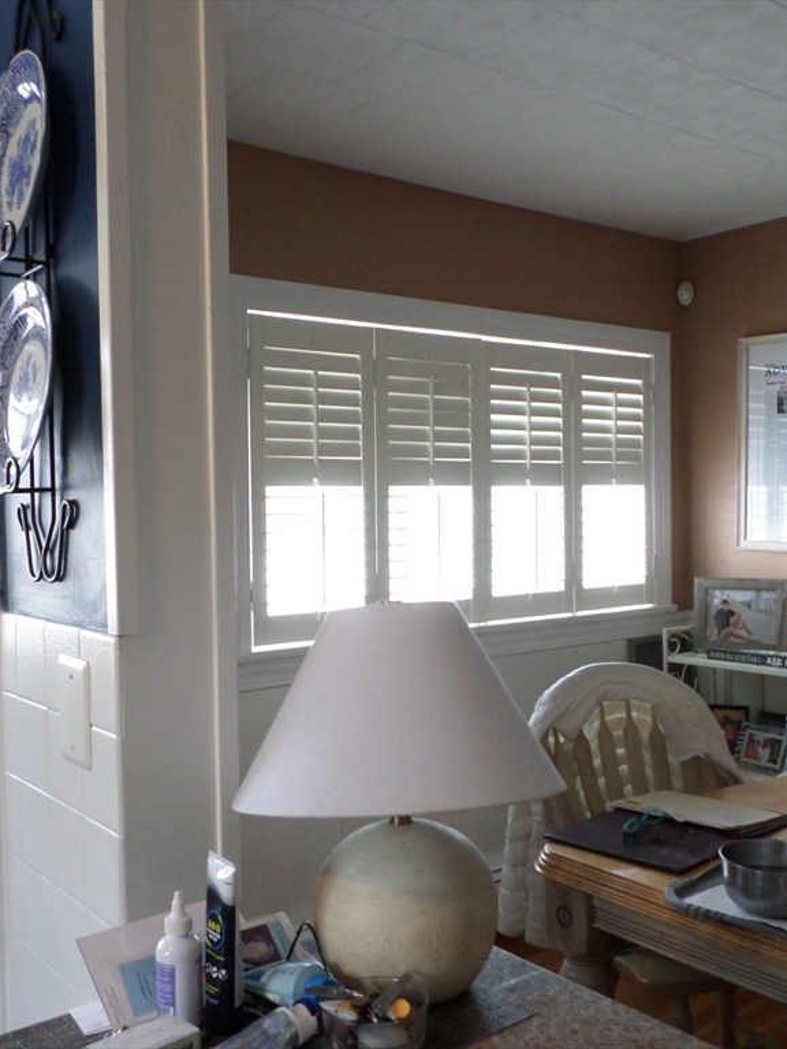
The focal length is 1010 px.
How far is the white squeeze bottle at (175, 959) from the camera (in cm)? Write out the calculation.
Endpoints: (178, 890), (178, 1017)
True size ~ 13.1 cm
Apparent size = 1017 - 890 = 127 px
Distance from the camera = focal length * true size / apparent size = 1010 * 13.1 / 127 = 104.2 cm
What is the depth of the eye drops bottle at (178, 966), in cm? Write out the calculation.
Endpoints: (178, 891), (178, 1017)
True size ~ 13.1 cm
Apparent size = 1017 - 891 = 126 px
Distance from the camera = focal length * true size / apparent size = 1010 * 13.1 / 126 = 105.0 cm
